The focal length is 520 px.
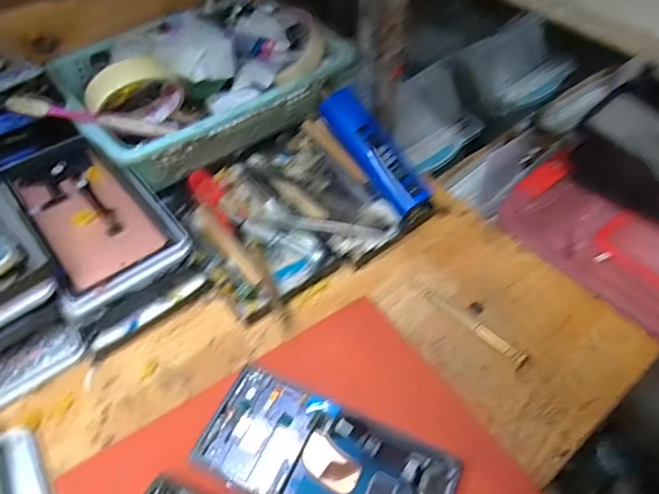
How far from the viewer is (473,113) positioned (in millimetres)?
722

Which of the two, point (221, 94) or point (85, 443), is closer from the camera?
point (85, 443)

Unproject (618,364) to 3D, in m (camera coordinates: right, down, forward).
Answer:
(0.218, 0.089, 0.391)

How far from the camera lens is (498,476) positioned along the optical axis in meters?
0.34

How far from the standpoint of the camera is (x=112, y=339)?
15.91 inches

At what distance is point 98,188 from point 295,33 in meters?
0.27

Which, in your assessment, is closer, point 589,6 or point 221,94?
point 589,6

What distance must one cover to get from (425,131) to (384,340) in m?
0.40

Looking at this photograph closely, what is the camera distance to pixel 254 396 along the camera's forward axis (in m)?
0.37

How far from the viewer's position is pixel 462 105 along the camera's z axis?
2.354 feet

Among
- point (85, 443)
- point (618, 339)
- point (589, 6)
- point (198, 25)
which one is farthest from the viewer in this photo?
point (198, 25)

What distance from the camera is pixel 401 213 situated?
0.46 meters

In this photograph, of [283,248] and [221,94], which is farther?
[221,94]

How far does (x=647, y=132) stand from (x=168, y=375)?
0.49 meters

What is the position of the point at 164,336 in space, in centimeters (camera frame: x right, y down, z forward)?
(-13.0, 7.1, 40.8)

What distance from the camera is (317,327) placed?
0.40 meters

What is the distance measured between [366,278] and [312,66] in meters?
0.23

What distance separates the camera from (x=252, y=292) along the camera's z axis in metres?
0.42

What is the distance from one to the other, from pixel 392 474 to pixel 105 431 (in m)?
0.20

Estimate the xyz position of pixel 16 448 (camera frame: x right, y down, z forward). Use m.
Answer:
(-0.211, 0.136, 0.348)

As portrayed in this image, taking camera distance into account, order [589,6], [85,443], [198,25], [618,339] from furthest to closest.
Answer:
[198,25] → [618,339] → [85,443] → [589,6]

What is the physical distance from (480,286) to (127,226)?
0.29 metres

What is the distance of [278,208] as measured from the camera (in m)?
0.48
